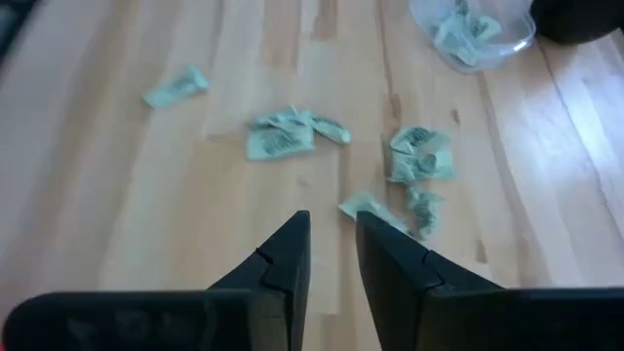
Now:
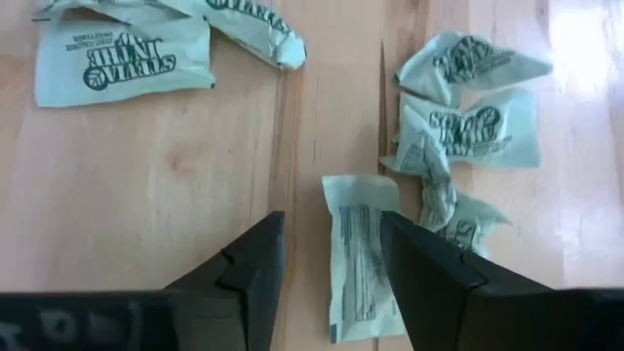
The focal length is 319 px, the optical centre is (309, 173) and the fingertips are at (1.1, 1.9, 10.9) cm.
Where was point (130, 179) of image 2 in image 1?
[283, 188]
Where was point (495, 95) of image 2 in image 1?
[433, 149]
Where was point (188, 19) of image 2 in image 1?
[305, 126]
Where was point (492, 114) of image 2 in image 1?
[432, 157]
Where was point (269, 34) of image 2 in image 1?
[336, 130]
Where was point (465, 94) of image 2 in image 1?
[420, 150]
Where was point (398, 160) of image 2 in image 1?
[393, 177]
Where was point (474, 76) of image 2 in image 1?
[423, 143]
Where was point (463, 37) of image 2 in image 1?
[416, 127]
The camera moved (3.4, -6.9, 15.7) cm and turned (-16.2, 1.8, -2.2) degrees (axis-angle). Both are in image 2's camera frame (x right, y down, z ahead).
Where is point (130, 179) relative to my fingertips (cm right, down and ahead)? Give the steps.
Match in image 1: (283, 188)
Lens distortion: small
Corrected for the turn = (283, 188) rotated by (16.2, -1.8, 2.2) degrees = (273, 95)
Disparity in x = 273 - 130 = 143 px
Pixels from centre = 273 - 309 = -36 px
Depth = (focal length · move right - pixels from centre · move ahead) / disparity = (319 · 3.4 - (-36) · 15.7) / 143 = (1084.6 - (-565.2)) / 143 = 1649.8 / 143 = 11.5 cm
Right of the camera = (x - centre x) · depth / focal length = (130 - 309) · 11.5 / 319 = -6.5 cm
Down from the camera = (y - centre y) · depth / focal length = (179 - 173) · 11.5 / 319 = 0.2 cm
From the fingertips = (right, down, depth) - fingertips = (-6.5, 0.2, 11.5) - (1.1, 1.9, 10.9) = (-7.6, -1.7, 0.6) cm
Would the fingertips close on that exact spot? no
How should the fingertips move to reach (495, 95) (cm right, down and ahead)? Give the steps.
Match in image 1: (433, 149)
Lens distortion: small
Corrected for the turn = (433, 149) rotated by (16.2, -1.8, 2.2) degrees = (431, 60)
Disparity in x = 431 - 495 = -64 px
Pixels from centre = 431 - 309 = 122 px
Depth = (focal length · move right - pixels from centre · move ahead) / disparity = (319 · 3.4 - 122 · 15.7) / (-64) = (1084.6 - 1915.4) / (-64) = -830.8 / (-64) = 13.0 cm
Right of the camera = (x - centre x) · depth / focal length = (495 - 309) · 13.0 / 319 = 7.6 cm
Down from the camera = (y - centre y) · depth / focal length = (95 - 173) · 13.0 / 319 = -3.2 cm
From the fingertips = (right, down, depth) - fingertips = (7.6, -3.2, 13.0) - (1.1, 1.9, 10.9) = (6.5, -5.1, 2.1) cm
Would the fingertips close on that exact spot? no
